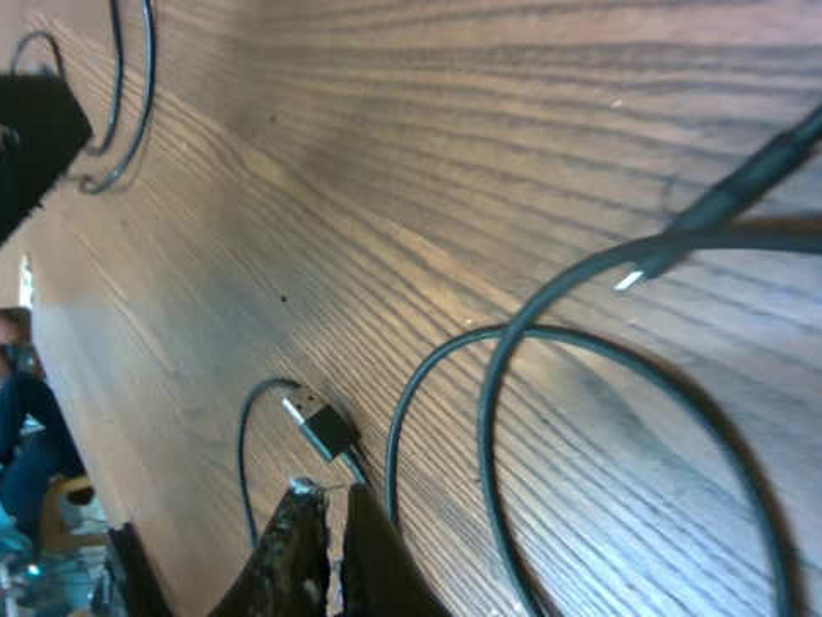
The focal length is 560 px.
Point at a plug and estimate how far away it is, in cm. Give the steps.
Pixel: (331, 434)
Edge pixels: (296, 389), (345, 451)
Apparent span = √((345 − 296)² + (451 − 389)²) = 79 px
True span ≈ 3.2 cm
Depth = focal length × true span / apparent span = 560 × 3.2 / 79 = 22.7 cm
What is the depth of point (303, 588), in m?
0.061
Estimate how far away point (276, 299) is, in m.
0.255
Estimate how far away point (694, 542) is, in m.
0.126
